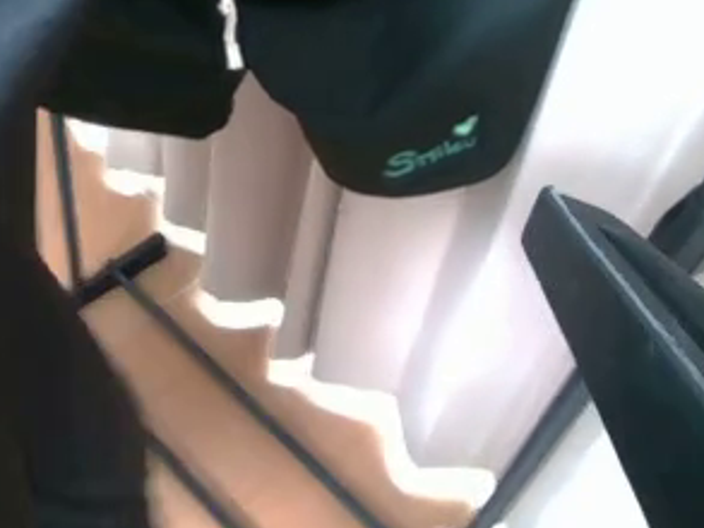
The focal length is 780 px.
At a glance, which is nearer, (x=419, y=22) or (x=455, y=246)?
(x=419, y=22)

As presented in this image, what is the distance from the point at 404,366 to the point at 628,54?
2.081ft

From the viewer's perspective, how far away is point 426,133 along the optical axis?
69.9 cm

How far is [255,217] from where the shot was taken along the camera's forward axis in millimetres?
1169

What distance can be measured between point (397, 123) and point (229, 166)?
0.46m

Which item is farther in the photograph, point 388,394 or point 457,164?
point 388,394

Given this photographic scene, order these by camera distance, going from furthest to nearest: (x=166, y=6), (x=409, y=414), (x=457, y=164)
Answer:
(x=409, y=414), (x=457, y=164), (x=166, y=6)

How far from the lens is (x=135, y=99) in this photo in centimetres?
69.4

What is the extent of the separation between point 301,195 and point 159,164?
474mm

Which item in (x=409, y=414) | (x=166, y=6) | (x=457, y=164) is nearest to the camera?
(x=166, y=6)

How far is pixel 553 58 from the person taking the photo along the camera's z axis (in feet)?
2.23

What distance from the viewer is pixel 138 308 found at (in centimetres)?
134.2

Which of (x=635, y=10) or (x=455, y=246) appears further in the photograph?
(x=455, y=246)

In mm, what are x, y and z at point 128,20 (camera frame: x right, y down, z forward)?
(-177, -194, 586)

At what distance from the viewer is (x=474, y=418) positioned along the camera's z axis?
109.6 cm

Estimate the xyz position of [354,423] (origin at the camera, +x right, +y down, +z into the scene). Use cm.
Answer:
(-0.4, 25.7, 127.3)

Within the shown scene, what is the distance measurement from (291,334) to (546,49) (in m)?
0.70

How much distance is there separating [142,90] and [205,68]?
0.241ft

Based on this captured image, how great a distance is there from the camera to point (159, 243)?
1425mm

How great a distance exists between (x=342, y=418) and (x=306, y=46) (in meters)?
0.77

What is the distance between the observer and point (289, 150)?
105.4 cm

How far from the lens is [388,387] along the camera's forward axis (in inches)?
49.20

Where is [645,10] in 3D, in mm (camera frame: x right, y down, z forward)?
(216, -193, 638)
